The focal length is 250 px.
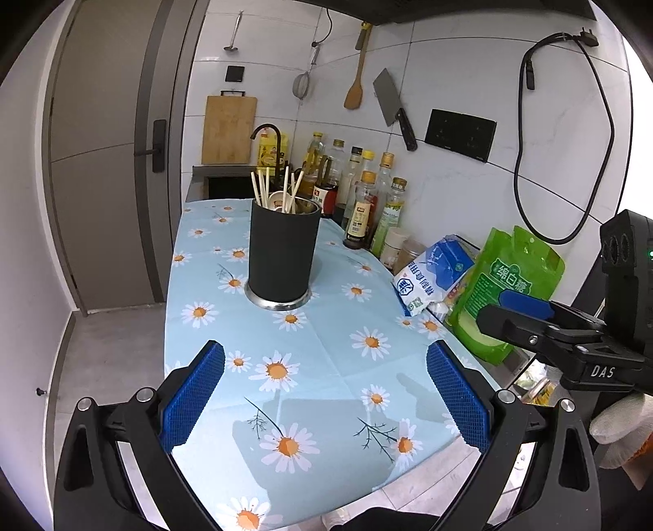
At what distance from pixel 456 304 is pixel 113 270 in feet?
5.675

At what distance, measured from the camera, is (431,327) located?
0.436 meters

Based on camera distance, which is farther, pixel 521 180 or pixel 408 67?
pixel 408 67

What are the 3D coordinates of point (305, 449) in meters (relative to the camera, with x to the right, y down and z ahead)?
(-0.024, 0.188, 0.222)

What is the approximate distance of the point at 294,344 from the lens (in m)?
0.352

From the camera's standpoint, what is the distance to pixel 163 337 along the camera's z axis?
4.108 feet

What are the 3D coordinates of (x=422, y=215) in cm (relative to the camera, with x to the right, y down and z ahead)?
(22.2, -13.7, 55.3)

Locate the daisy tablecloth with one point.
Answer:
(327, 351)

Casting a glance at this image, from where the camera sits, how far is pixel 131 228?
1.093 metres

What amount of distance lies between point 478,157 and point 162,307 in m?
1.817

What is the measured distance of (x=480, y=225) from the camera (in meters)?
0.422

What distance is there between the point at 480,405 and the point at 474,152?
495 mm

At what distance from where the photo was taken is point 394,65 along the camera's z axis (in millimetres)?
522

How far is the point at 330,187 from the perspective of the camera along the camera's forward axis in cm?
75.6

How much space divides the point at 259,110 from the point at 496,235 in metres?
1.223

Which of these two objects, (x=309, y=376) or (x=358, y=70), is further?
(x=358, y=70)

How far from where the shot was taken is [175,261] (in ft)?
1.515

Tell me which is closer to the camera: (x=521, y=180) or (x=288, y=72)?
(x=521, y=180)
